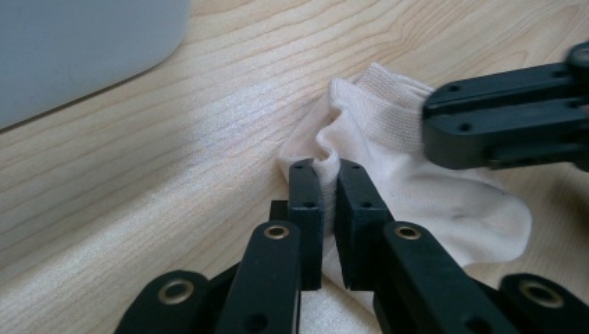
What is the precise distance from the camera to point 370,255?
0.241 ft

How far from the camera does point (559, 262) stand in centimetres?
15.6

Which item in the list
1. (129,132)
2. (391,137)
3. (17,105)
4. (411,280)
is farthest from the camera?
(391,137)

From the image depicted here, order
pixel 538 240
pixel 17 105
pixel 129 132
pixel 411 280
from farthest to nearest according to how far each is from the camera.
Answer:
pixel 538 240 → pixel 129 132 → pixel 17 105 → pixel 411 280

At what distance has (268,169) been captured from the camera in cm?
12.1

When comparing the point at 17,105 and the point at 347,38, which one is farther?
the point at 347,38

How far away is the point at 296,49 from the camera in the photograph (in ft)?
0.496

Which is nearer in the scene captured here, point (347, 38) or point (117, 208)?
point (117, 208)

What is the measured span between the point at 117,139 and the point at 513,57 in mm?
260

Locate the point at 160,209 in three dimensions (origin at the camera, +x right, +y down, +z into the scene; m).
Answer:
(-0.046, 0.014, 0.102)

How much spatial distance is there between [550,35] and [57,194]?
1.159 ft

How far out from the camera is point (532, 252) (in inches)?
5.97

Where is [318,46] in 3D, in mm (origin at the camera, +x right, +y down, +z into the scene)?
(13, -63, 157)

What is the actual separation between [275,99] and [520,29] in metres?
0.232

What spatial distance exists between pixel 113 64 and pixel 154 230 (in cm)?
5.7

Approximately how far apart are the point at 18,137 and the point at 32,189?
0.019 m

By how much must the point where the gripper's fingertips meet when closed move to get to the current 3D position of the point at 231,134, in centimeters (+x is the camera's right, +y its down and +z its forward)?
(-3.5, -2.1, 0.8)

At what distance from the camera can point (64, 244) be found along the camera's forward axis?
9.0 centimetres

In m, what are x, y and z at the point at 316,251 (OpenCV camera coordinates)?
(0.005, 0.021, 0.076)

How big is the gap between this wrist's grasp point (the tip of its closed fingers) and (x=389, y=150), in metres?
0.038

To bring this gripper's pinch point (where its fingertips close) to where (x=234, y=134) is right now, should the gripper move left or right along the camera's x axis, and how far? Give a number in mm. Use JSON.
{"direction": "left", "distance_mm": 34}

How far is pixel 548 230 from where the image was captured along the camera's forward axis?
0.533 feet

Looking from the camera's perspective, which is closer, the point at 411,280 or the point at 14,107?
the point at 411,280

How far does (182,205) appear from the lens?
105 mm

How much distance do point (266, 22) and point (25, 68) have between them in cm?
10.3

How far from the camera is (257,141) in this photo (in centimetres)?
12.4

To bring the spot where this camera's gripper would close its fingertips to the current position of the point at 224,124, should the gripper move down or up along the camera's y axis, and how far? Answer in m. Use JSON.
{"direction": "up", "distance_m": 0.025}
